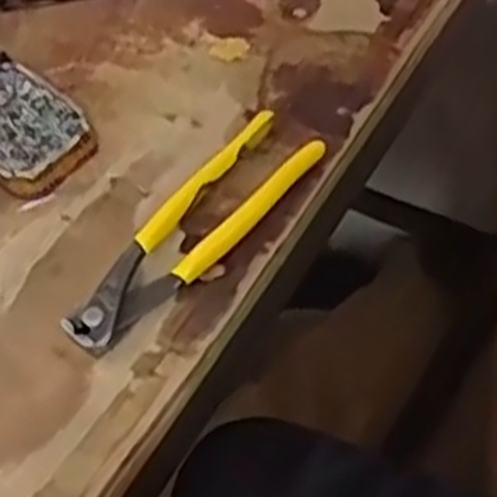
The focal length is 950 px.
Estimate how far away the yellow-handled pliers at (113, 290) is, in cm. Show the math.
Edges: (96, 354), (314, 137)
Actual size across the line of sight ≈ 16.2 cm
Apparent size = √((314 - 96)² + (354 - 137)²) = 308 px
Distance from the camera = focal length · actual size / apparent size = 950 · 16.2 / 308 = 50.0 cm
